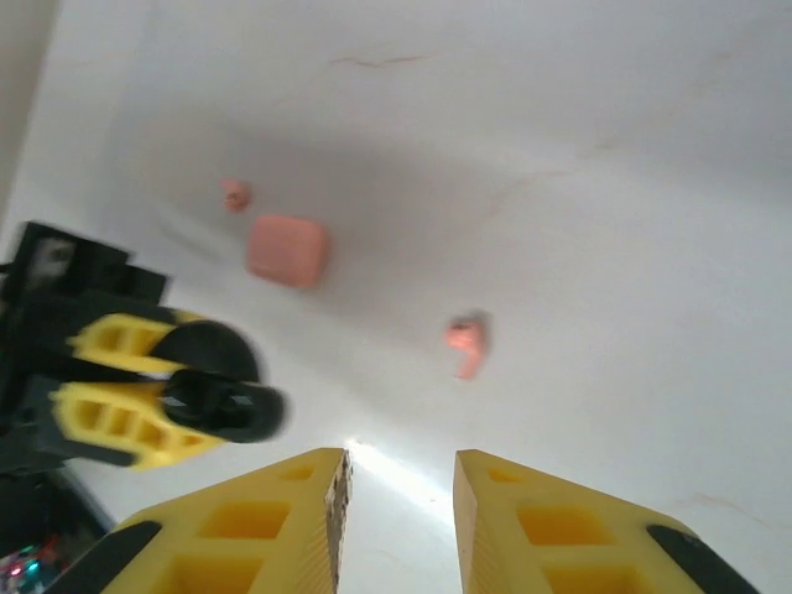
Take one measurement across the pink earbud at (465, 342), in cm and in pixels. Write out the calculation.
True span ≈ 3.2 cm
Opposite edges: (464, 321), (468, 379)
Span in the image = √((468 - 464)² + (379 - 321)²) = 58 px
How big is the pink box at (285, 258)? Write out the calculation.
True span ≈ 4.4 cm
Opposite edges: (281, 284), (294, 217)
Span in the image = √((294 - 281)² + (284 - 217)²) = 68 px
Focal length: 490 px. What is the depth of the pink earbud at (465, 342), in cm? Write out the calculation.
Depth = focal length · true span / span in the image = 490 · 3.2 / 58 = 27.0 cm
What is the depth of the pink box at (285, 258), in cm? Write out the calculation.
Depth = focal length · true span / span in the image = 490 · 4.4 / 68 = 31.7 cm
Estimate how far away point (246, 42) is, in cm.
36.6
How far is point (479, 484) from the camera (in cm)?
7.5
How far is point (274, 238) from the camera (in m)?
0.31
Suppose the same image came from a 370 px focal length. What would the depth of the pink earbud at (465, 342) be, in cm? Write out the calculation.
Depth = focal length · true span / span in the image = 370 · 3.2 / 58 = 20.4 cm
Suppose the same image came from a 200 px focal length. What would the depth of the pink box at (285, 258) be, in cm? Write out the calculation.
Depth = focal length · true span / span in the image = 200 · 4.4 / 68 = 12.9 cm
